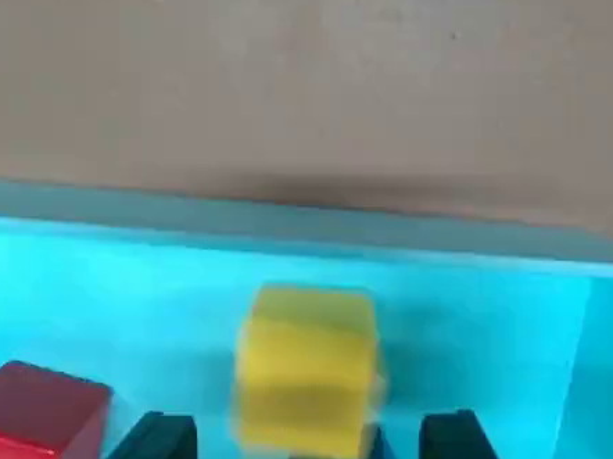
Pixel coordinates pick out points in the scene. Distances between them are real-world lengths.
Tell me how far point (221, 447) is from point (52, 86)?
0.581 ft

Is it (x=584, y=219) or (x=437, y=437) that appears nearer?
(x=437, y=437)

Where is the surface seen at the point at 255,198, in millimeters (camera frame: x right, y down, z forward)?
(-21, -13, 234)

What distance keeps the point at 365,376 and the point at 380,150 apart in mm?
100

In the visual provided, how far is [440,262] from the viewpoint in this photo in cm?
13.5

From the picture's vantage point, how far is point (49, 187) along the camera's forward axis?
0.742 ft

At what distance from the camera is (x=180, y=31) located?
0.222 meters

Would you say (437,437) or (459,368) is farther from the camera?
(459,368)

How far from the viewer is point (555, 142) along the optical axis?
0.223 metres

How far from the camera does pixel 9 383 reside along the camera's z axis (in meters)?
0.236

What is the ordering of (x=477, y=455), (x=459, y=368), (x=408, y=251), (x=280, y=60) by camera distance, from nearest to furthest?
(x=477, y=455)
(x=408, y=251)
(x=280, y=60)
(x=459, y=368)

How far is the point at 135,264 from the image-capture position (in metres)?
0.240

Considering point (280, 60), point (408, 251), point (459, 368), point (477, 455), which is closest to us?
point (477, 455)

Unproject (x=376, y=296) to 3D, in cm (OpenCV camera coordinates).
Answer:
(3.2, 3.0, 23.8)

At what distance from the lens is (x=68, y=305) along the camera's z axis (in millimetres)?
246

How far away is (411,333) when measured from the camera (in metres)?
0.241

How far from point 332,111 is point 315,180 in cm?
3.0

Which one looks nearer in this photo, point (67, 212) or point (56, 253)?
point (67, 212)

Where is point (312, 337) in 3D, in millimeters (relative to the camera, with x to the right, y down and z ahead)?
(2, 35, 174)

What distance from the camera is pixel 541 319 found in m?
0.236

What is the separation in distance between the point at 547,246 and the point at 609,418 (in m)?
0.101

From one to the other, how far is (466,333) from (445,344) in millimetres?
11

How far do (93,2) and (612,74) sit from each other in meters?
0.212
